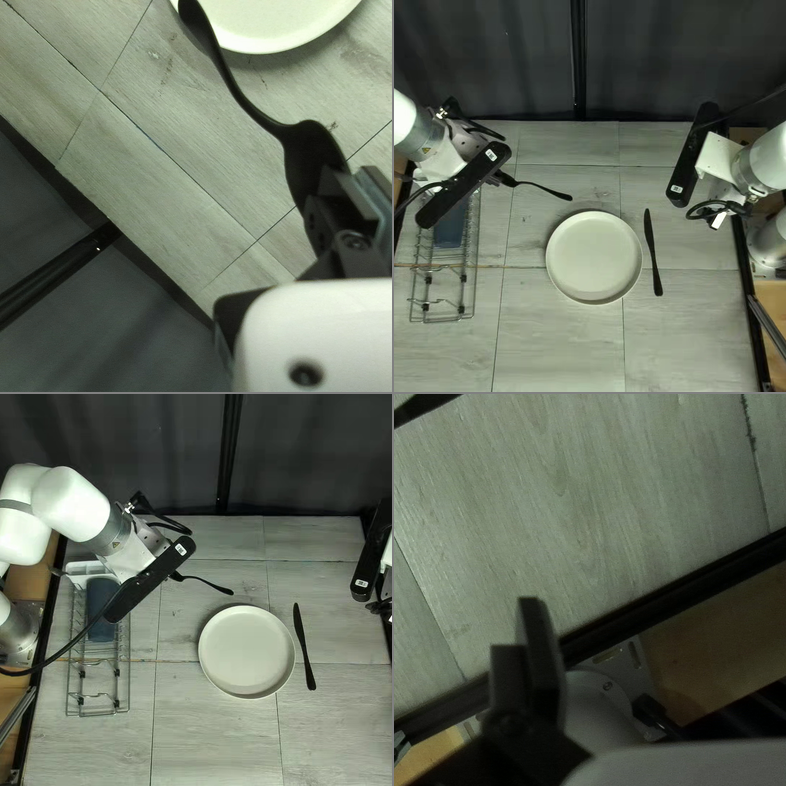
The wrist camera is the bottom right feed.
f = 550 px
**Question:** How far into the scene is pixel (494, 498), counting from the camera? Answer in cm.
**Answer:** 44.5

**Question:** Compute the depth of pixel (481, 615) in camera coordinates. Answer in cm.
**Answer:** 47.1

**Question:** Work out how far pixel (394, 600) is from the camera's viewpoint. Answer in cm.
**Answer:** 43.6

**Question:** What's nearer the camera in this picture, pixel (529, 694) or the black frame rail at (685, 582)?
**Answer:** pixel (529, 694)

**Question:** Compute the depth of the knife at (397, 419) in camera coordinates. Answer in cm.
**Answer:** 39.4

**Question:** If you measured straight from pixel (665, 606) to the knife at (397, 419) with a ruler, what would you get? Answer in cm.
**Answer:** 27.7

